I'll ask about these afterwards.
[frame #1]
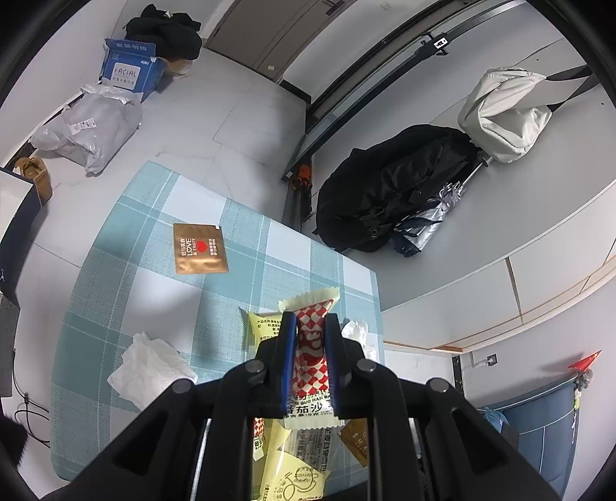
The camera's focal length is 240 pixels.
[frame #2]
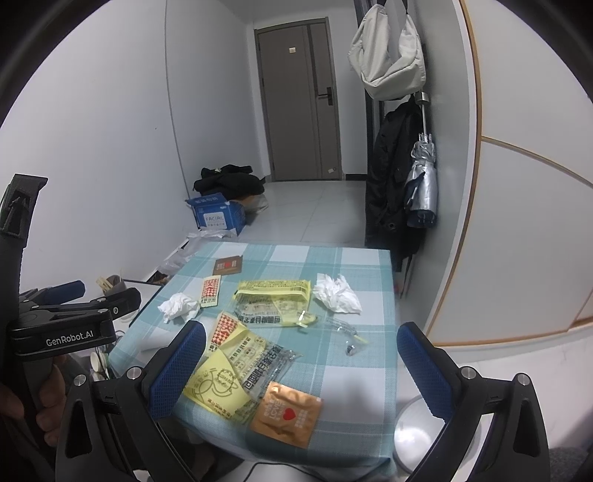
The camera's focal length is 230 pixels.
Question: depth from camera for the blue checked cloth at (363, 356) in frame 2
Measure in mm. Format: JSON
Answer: {"answer_mm": 265}

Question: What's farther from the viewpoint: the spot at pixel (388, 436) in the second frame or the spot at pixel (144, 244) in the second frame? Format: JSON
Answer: {"answer": "spot at pixel (144, 244) in the second frame"}

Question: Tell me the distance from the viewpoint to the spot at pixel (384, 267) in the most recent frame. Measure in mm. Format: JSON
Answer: {"answer_mm": 409}

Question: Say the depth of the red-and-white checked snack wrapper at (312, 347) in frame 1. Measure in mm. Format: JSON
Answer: {"answer_mm": 114}

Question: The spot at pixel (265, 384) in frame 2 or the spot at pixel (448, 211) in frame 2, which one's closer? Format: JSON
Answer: {"answer": "spot at pixel (265, 384) in frame 2"}

